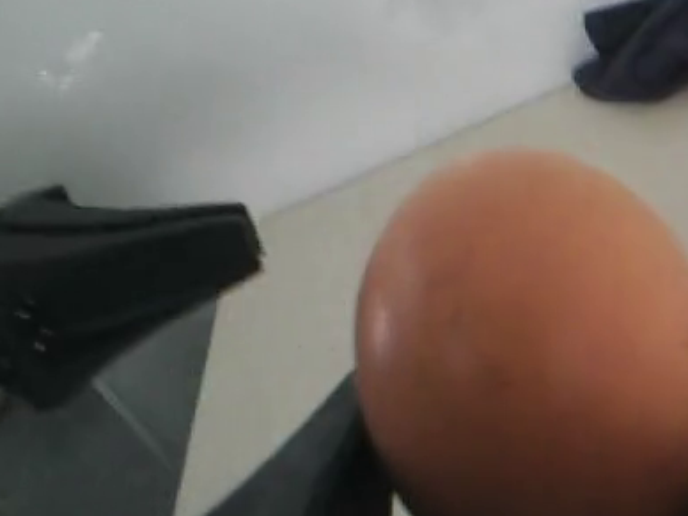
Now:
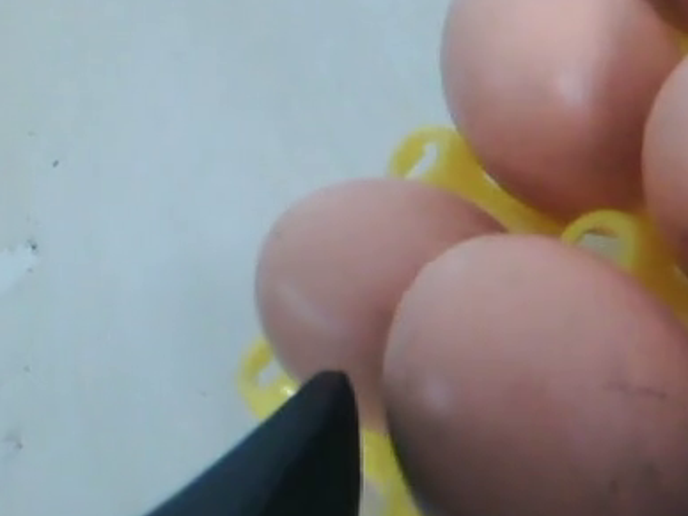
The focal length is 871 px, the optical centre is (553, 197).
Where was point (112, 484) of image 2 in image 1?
out of view
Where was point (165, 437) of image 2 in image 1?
out of view
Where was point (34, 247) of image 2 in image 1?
out of view
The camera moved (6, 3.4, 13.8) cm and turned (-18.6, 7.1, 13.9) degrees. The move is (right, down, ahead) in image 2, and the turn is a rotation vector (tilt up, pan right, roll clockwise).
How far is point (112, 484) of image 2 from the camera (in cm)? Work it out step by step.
In image 1: out of view, so can't triangulate
Depth ≈ 23.4 cm
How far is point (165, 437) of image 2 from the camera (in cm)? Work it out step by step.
In image 1: out of view, so can't triangulate
Depth ≈ 23.4 cm
